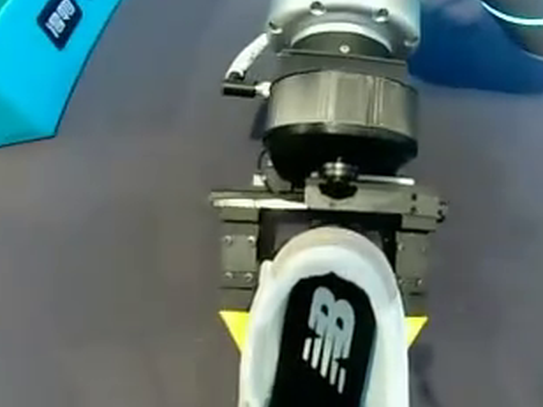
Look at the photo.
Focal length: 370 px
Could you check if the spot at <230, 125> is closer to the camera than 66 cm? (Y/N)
Y

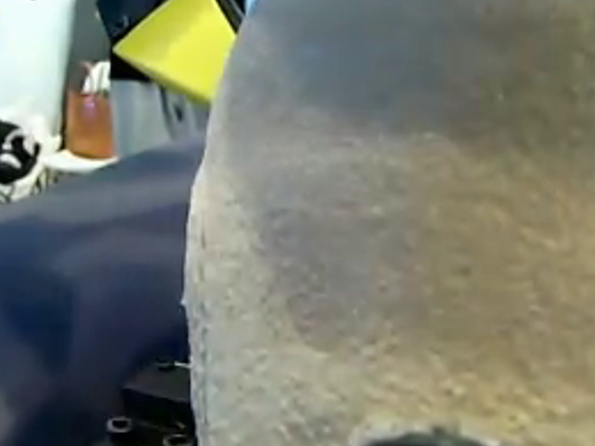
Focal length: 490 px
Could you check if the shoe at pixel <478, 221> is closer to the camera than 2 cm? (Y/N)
N

